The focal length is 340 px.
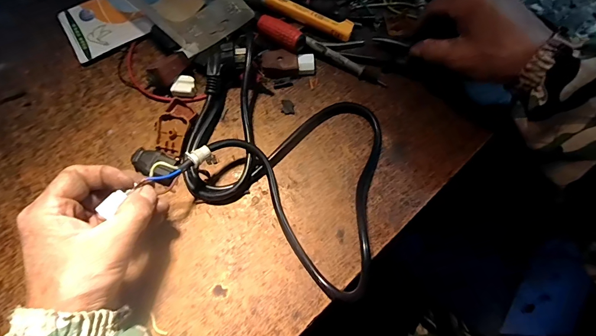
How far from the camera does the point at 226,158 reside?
0.35m

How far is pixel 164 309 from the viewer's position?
296 millimetres

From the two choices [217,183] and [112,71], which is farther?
[112,71]

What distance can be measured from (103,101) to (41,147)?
0.08 m

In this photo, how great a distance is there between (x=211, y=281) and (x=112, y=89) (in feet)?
0.80

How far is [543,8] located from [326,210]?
1.105ft

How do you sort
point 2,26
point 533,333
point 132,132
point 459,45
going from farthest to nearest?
point 533,333
point 2,26
point 132,132
point 459,45

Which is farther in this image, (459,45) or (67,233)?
(459,45)

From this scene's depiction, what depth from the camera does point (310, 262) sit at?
12.19 inches

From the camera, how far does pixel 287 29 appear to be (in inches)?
14.52

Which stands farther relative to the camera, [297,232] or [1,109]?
[1,109]

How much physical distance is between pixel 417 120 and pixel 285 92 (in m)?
0.15

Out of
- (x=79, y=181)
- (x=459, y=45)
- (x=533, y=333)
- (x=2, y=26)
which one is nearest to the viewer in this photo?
(x=79, y=181)

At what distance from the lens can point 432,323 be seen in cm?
52.9

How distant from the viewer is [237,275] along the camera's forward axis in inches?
12.25

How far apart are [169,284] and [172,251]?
2.9cm

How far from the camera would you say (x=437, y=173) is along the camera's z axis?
348mm

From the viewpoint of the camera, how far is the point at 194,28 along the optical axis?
34.8 cm

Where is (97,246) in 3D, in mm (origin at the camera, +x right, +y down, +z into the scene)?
(-139, 55, 236)

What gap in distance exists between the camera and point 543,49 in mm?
268

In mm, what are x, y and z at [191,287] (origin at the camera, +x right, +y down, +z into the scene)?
(-96, 107, 306)

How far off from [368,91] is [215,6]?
0.625ft

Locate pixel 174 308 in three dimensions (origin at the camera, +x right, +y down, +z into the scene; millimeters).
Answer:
(-109, 123, 298)
